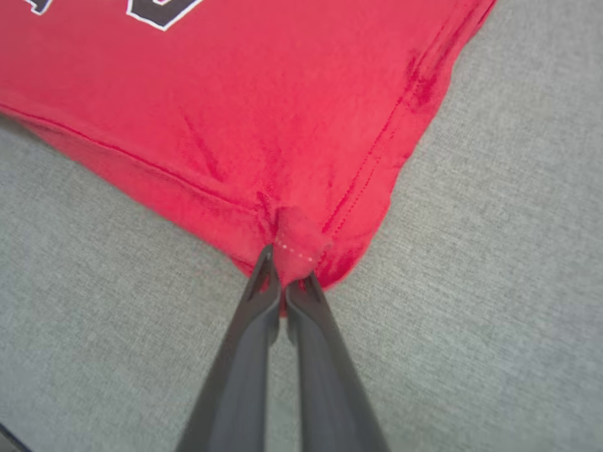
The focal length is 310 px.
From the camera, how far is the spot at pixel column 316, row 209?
5.3 inches
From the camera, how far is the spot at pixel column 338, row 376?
2.4 inches
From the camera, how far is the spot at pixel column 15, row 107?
5.8 inches
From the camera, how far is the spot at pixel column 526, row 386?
5.0 inches
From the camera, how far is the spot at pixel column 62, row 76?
6.1 inches
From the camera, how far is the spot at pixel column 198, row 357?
5.2 inches
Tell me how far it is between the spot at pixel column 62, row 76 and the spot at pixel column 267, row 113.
4.7 inches
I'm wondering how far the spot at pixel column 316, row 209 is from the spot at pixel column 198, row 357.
3.3 inches
